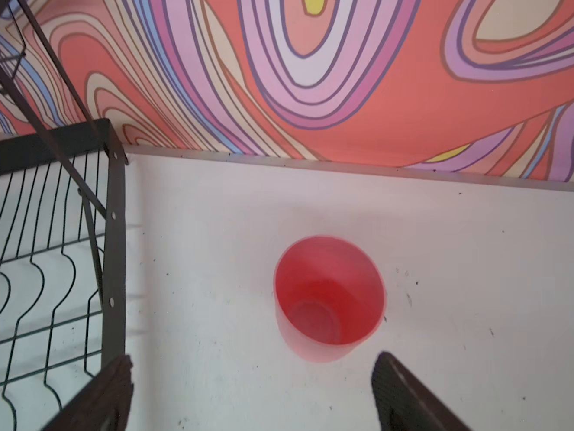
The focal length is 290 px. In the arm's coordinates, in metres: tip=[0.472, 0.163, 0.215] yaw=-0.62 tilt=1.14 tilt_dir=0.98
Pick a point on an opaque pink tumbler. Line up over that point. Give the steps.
Opaque pink tumbler: at (346, 300)
Where the gripper would land: (261, 421)
Error right in the picture: about 0.084 m
Error up in the picture: about 0.083 m
Picture right, in the arm's axes = (cos(yaw), sin(yaw)) = (cos(-0.62), sin(-0.62)) = (0.814, -0.581)
Picture up, in the arm's axes = (-sin(yaw), cos(yaw)) = (0.581, 0.814)
Move = error right * picture right + error up * picture up = 0.084 * (0.814, -0.581) + 0.083 * (0.581, 0.814) = (0.117, 0.019) m
New position = tip + move = (0.472, 0.163) + (0.117, 0.019) = (0.589, 0.182) m
Distance to move = sqrt(0.117^2 + 0.019^2) = 0.119 m
Lined up before moving (within 0.02 m)? 0.119 >= 0.02, so no
